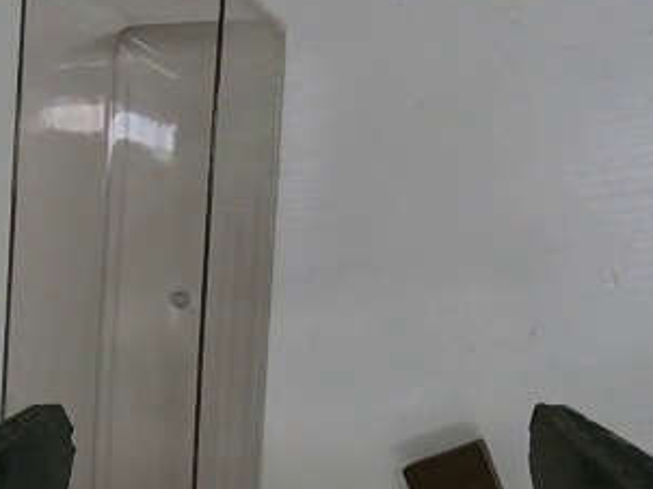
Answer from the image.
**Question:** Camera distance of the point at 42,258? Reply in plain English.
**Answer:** The point at 42,258 sits 12.3 inches from the camera.

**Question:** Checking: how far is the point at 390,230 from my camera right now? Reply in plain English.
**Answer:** In this image, the depth of the point at 390,230 is roughly 12.6 inches.

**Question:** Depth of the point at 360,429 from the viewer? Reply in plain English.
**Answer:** The depth of the point at 360,429 is 12.4 inches.

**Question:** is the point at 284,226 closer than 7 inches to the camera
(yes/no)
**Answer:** no

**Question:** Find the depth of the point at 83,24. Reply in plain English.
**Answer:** The camera sees the point at 83,24 at a depth of 13.2 inches.

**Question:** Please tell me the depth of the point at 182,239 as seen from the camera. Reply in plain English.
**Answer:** From where the picture was taken, the point at 182,239 is about 13.6 inches away.

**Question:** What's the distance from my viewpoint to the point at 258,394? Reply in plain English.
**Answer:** The camera is separated from the point at 258,394 by 12.8 inches.

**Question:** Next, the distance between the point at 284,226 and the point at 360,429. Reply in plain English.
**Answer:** Going straight from the point at 284,226 to the point at 360,429 covers 3.3 inches.

